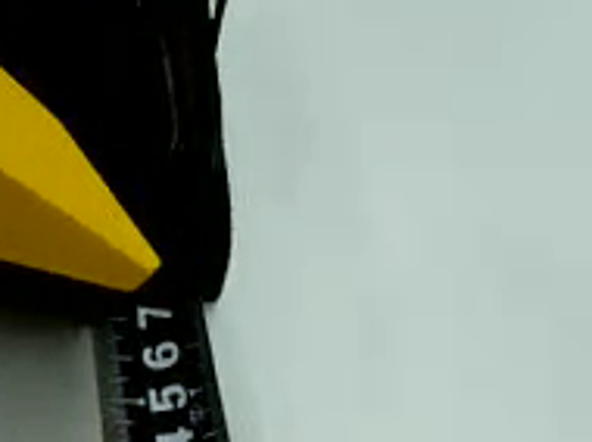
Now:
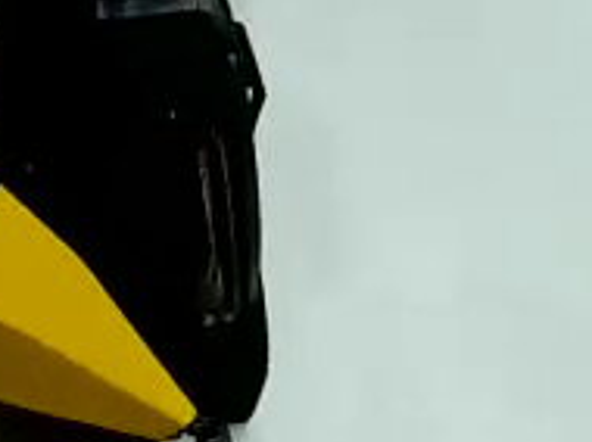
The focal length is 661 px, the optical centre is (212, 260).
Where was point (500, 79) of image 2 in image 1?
[468, 7]
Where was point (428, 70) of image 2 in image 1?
out of view
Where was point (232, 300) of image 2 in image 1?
[199, 165]
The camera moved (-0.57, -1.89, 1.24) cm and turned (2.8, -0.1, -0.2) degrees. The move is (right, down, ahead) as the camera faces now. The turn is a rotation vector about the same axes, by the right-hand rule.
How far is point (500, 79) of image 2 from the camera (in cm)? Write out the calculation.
In image 1: (468, 7)
Lens distortion: too large to triangulate
Depth ≈ 21.1 cm
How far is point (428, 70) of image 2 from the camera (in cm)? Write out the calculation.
In image 1: out of view, so can't triangulate
Depth ≈ 21.6 cm
